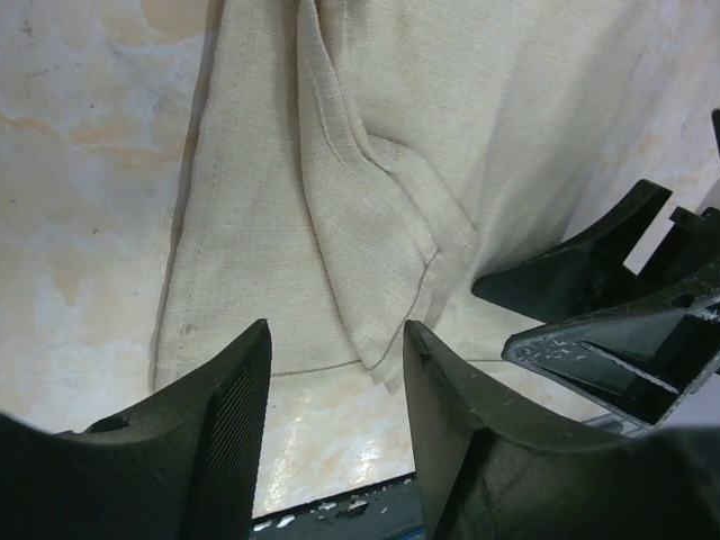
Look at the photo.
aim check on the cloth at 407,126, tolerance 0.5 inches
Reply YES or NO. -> NO
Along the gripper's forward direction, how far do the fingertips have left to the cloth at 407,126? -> approximately 4.2 inches
